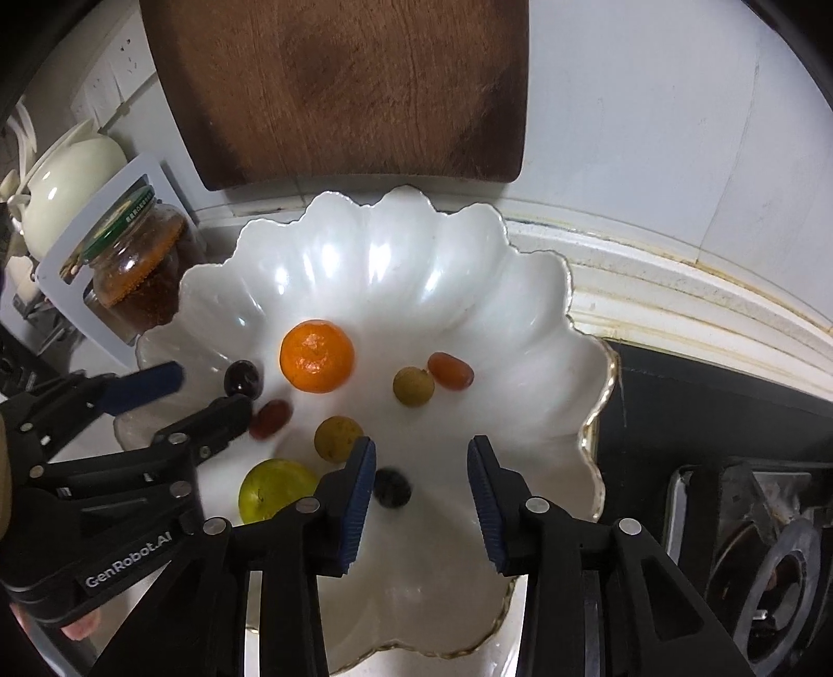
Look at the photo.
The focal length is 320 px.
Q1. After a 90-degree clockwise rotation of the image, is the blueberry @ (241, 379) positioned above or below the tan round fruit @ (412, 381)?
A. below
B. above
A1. B

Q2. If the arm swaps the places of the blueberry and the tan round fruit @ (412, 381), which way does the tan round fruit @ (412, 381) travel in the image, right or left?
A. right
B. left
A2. B

